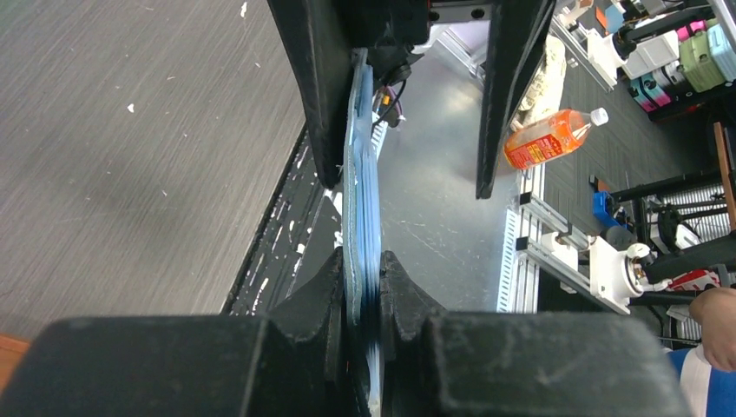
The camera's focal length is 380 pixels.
> The surface at (306, 195): less than 40 centimetres from camera?
nope
> The surface at (686, 118): less than 210 centimetres from camera?
nope
> The surface at (494, 351): less than 5.8 centimetres from camera?
yep
> The surface at (468, 140): less than 30 centimetres from camera?
nope
> The surface at (268, 121): less than 30 centimetres from camera?
nope
> The surface at (71, 110): less than 30 centimetres from camera?
nope
